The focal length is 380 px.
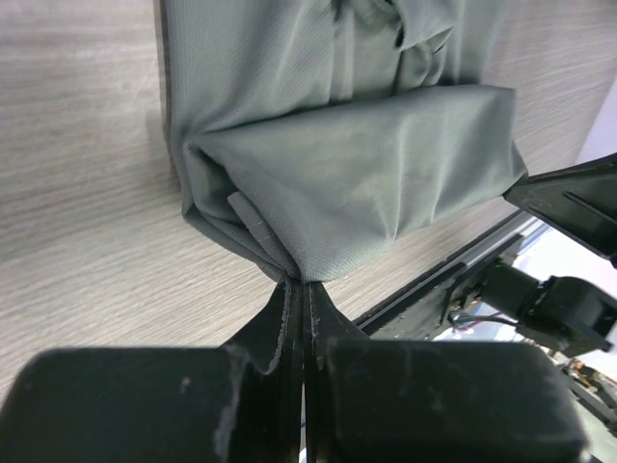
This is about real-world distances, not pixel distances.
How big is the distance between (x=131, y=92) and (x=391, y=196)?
142 millimetres

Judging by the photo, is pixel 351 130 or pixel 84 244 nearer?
pixel 84 244

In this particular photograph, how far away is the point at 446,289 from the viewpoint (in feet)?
1.501

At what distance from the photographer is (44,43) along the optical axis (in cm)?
11.3

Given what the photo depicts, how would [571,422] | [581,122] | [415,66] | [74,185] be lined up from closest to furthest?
[571,422] → [74,185] → [415,66] → [581,122]

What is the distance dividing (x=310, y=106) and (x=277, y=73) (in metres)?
0.029

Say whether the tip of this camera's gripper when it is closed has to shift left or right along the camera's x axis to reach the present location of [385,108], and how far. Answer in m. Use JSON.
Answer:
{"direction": "right", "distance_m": 0.045}

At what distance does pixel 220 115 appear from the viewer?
0.157 meters

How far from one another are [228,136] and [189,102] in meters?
0.020

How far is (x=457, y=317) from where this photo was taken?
504 mm

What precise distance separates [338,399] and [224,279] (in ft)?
0.594

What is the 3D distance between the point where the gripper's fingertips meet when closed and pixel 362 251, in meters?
0.033

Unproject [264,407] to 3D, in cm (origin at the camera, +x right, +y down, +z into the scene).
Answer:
(-0.6, 2.4, 5.3)

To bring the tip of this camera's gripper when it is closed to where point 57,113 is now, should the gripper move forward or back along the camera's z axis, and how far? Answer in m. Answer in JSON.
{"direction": "back", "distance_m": 0.027}

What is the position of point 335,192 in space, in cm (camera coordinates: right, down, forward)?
(1.3, -2.1, 18.9)

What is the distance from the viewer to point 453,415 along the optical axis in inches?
1.19

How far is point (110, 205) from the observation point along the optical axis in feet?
0.484

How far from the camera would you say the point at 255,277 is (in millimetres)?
223

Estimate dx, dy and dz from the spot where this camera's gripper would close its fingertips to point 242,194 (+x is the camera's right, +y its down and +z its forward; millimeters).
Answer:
(-24, -34, 7)

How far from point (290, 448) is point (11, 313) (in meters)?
0.127

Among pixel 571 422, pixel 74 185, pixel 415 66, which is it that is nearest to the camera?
pixel 571 422

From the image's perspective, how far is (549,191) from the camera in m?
0.264

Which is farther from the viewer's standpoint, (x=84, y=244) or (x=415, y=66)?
(x=415, y=66)

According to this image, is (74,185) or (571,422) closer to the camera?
(571,422)

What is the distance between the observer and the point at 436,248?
1.275 feet

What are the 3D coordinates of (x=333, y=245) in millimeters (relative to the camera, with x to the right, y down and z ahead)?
(10, 5, 154)

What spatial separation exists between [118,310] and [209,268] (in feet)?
0.153
